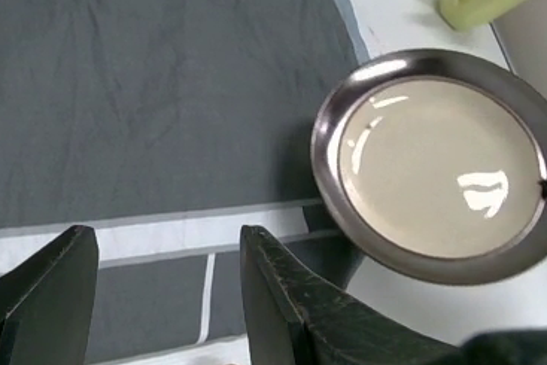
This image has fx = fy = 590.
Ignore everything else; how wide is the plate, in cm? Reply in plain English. About 19.6 cm.
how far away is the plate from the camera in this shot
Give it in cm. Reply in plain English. That's 52.4 cm.
